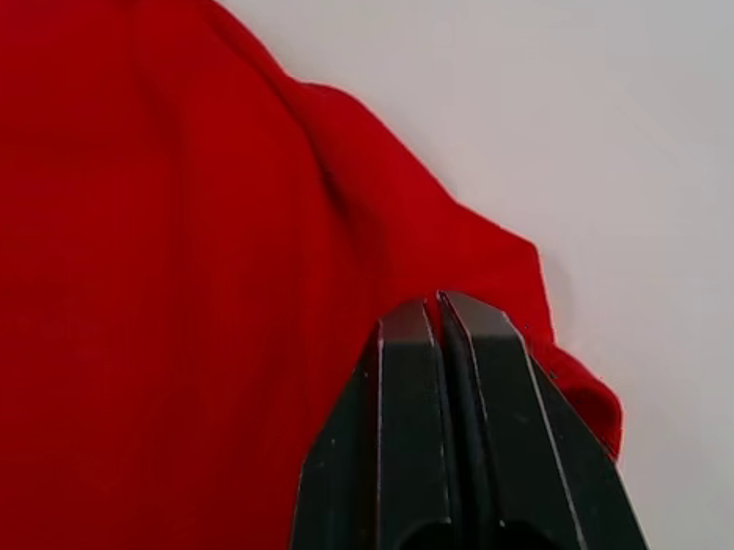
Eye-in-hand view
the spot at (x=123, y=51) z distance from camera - 6.5 in
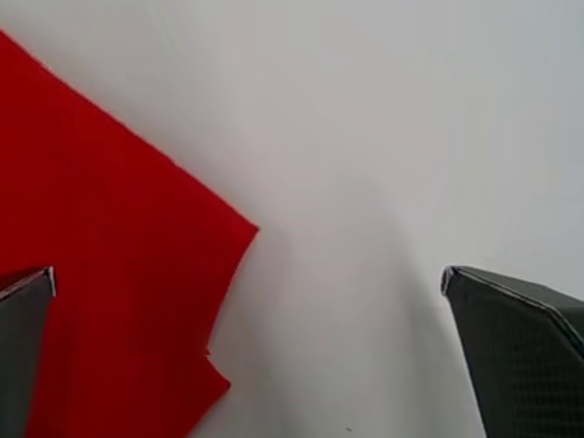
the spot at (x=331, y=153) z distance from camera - 4.8 in
